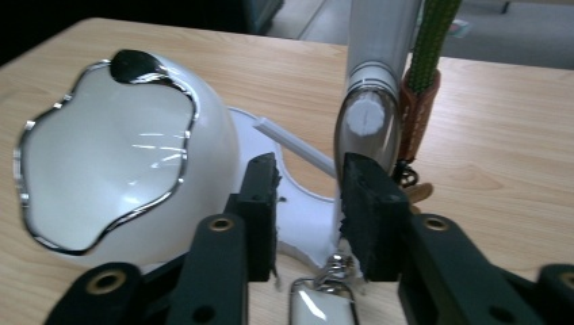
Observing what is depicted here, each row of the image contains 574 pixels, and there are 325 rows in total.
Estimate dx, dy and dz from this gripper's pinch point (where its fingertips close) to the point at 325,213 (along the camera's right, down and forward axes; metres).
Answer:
(0.020, 0.031, 0.102)

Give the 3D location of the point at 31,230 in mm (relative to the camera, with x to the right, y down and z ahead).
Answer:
(-136, 37, 156)

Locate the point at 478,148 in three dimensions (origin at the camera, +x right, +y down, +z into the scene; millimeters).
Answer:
(170, -12, 259)

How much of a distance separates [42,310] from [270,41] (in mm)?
374

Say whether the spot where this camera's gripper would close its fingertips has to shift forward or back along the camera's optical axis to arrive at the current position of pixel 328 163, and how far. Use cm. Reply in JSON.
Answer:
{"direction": "forward", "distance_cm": 3.4}

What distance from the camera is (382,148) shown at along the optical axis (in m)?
0.091

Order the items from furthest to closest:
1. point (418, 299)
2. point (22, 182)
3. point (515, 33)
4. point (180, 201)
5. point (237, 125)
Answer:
point (515, 33)
point (237, 125)
point (22, 182)
point (180, 201)
point (418, 299)

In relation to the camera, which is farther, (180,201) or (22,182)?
(22,182)

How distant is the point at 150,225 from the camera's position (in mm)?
142

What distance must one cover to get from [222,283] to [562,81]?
0.407 m

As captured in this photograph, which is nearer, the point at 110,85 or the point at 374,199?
the point at 374,199

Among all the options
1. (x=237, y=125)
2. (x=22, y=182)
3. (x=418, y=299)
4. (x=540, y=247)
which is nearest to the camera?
(x=418, y=299)

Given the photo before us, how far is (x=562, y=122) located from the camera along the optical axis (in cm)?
27.0

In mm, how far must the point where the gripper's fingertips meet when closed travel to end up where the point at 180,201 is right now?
71

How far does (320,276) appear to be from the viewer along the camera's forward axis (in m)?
0.172

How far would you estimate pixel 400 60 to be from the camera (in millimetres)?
93

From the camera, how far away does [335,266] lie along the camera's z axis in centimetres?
17.2

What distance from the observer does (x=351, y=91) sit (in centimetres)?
10.1

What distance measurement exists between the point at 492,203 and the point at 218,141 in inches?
8.20

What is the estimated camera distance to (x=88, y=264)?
0.152 metres

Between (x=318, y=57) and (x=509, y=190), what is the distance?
0.827 ft

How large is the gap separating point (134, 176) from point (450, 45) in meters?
1.762

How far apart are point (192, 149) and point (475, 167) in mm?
229

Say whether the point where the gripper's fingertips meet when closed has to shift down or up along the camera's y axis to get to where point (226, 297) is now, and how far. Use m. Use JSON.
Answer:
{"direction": "down", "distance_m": 0.017}

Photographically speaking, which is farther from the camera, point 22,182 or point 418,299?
point 22,182

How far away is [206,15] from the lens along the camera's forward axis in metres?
1.301

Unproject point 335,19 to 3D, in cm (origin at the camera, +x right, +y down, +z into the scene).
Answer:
(30.1, -88.0, 180.9)
